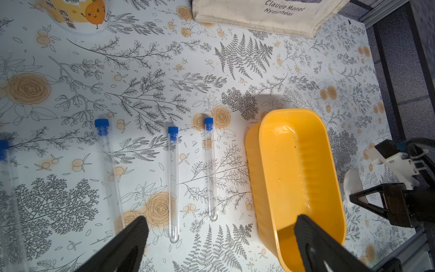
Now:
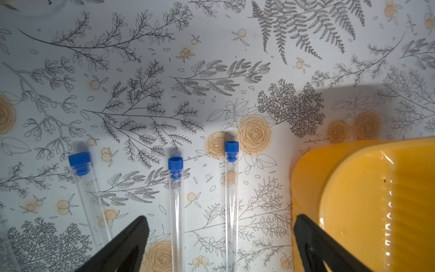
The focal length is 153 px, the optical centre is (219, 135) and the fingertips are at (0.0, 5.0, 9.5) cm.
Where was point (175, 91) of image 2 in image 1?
[172, 87]
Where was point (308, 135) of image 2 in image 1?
[251, 119]
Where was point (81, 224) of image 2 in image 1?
[92, 179]
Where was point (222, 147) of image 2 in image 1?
[202, 123]
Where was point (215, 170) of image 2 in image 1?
[198, 138]
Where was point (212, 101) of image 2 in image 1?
[195, 95]
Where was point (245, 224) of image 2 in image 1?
[220, 177]
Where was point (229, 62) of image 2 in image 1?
[204, 75]
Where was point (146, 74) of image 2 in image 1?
[154, 75]
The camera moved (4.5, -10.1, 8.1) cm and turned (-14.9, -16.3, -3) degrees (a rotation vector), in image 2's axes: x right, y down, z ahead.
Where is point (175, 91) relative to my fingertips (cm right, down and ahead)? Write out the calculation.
In image 1: (172, 87)
Lens distortion: small
Without the rotation = (172, 87) rotated by (14.9, 16.3, 3) degrees = (218, 40)
Disparity in y = 40 − 91 = -51 px
Pixels from centre = 40 − 135 = -95 px
Depth = (focal length × move down − pixels from centre × move ahead) ÷ disparity = (153 × (-10.1) − (-95) × 8.1) ÷ (-51) = (-1545.3 − (-769.5)) ÷ (-51) = -775.8 ÷ (-51) = 15.2 cm
Right of the camera ≈ -4.5 cm
Down from the camera ≈ -4.1 cm
Offset = (right, down, depth) − fingertips = (-4.5, -4.1, 15.2) − (0.0, 5.0, 9.5) = (-4.5, -9.1, 5.7) cm
Between the fingers? no
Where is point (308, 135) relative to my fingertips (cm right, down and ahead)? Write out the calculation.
In image 1: (251, 119)
Lens distortion: small
Without the rotation = (251, 119) rotated by (14.9, 16.3, 3) degrees = (307, 75)
Disparity in y = 75 − 135 = -60 px
Pixels from centre = 75 − 135 = -60 px
Depth = (focal length × move down − pixels from centre × move ahead) ÷ disparity = (153 × (-10.1) − (-60) × 8.1) ÷ (-60) = (-1545.3 − (-486)) ÷ (-60) = -1059.3 ÷ (-60) = 17.7 cm
Right of the camera = (x − centre x) × depth ÷ focal length = (308 − 219) × 17.7 ÷ 153 = 10.3 cm
Down from the camera = (y − centre y) × depth ÷ focal length = (135 − 135) × 17.7 ÷ 153 = 0.0 cm
Offset = (right, down, depth) − fingertips = (10.3, 0.0, 17.7) − (0.0, 5.0, 9.5) = (10.3, -5.0, 8.2) cm
Between the fingers? no
